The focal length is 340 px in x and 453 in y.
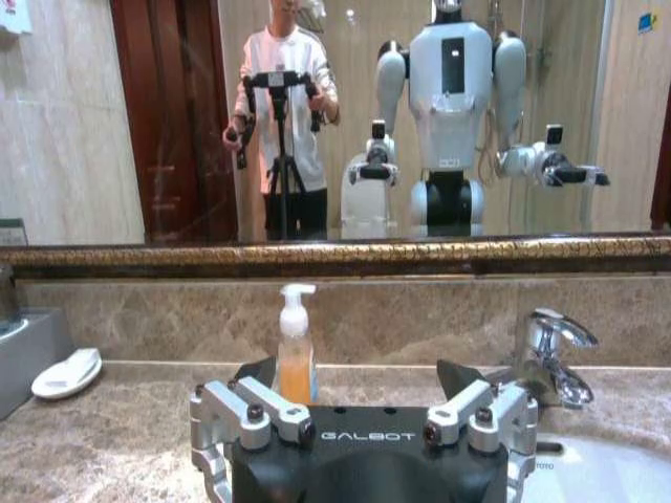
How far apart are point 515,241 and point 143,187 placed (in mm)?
1204

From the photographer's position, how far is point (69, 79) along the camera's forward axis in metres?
1.013

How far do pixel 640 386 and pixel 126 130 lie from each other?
4.864 ft

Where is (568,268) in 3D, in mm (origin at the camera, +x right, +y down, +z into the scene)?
(373, 18, 553)

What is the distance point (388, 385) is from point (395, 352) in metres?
0.051

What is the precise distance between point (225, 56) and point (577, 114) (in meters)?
2.097

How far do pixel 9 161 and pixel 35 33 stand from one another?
0.268m

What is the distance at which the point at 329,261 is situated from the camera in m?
0.559

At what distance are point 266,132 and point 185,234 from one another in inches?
35.79

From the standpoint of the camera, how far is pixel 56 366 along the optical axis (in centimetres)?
61.1

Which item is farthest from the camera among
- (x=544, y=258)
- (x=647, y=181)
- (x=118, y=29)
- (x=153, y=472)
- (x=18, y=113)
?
(x=647, y=181)

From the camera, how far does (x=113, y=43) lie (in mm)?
1152

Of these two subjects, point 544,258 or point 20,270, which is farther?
point 20,270

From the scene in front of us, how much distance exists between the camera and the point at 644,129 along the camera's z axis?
165.8 centimetres

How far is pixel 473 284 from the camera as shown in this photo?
57.2 cm

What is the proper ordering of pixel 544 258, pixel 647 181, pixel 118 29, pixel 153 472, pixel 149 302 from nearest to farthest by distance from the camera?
pixel 153 472 → pixel 544 258 → pixel 149 302 → pixel 118 29 → pixel 647 181

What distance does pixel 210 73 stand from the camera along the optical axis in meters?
1.855

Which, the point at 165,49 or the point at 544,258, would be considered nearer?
the point at 544,258

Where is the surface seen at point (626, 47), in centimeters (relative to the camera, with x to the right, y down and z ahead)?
(144.7, -78.3, 171.8)

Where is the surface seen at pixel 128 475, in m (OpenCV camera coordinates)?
(-0.277, 0.217, 0.443)

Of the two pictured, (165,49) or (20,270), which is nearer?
(20,270)

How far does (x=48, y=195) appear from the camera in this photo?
959mm

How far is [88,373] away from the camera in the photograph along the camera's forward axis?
598mm
